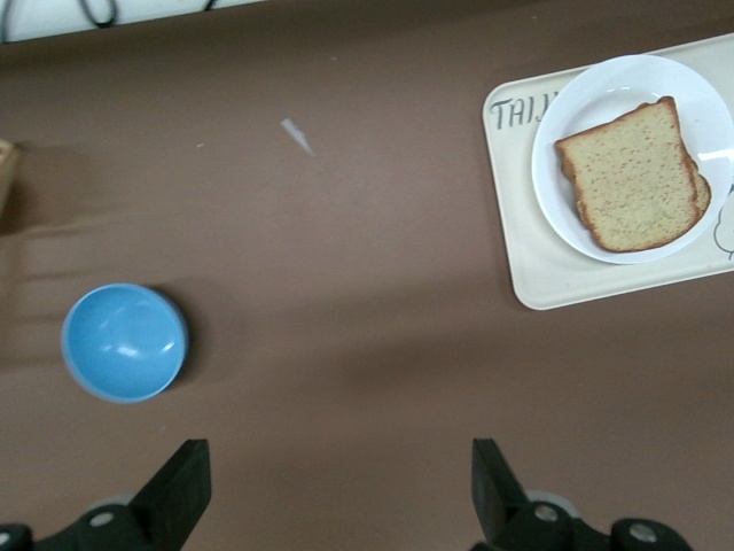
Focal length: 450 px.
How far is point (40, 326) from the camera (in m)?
0.547
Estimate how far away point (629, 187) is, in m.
0.465
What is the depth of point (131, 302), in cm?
51.9
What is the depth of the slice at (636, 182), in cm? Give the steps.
Real span ≈ 14.0 cm
Edge pixels: (612, 122), (662, 245)
Apparent span = √((662 − 612)² + (245 − 122)²) = 133 px
Depth = focal length × real span ÷ apparent span = 450 × 14.0 ÷ 133 = 47.4 cm
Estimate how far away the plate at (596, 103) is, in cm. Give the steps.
Real span ≈ 22.8 cm
Edge pixels: (633, 55), (633, 263)
Apparent span = 263 − 55 = 208 px
Depth = focal length × real span ÷ apparent span = 450 × 22.8 ÷ 208 = 49.3 cm
